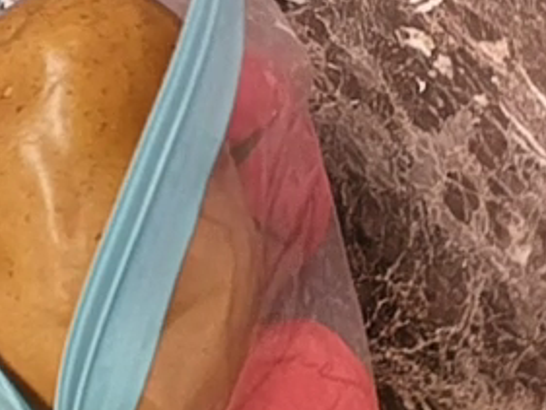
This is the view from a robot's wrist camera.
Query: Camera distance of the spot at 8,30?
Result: Around 9.3 cm
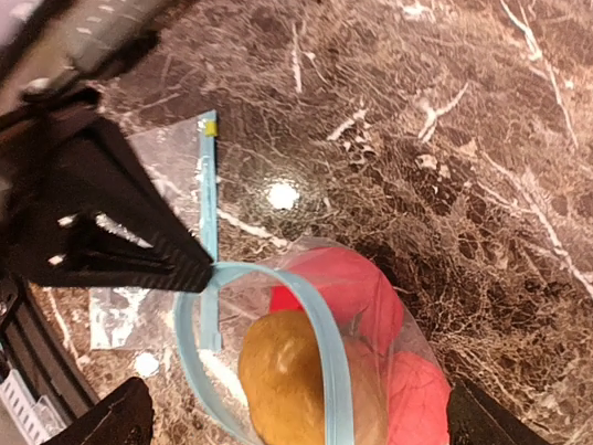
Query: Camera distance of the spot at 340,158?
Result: Around 28.7 cm
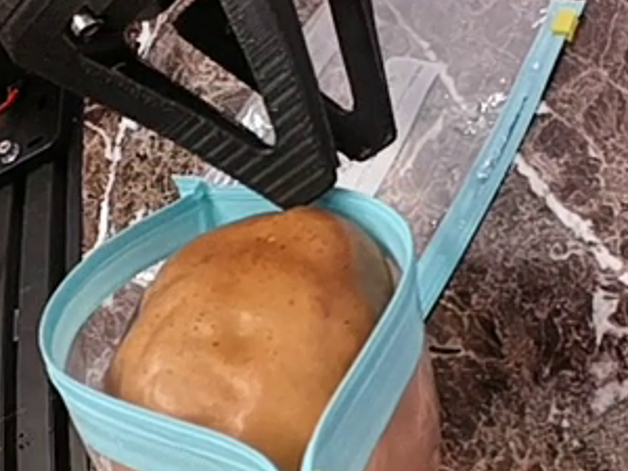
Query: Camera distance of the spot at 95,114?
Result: Around 39.1 cm
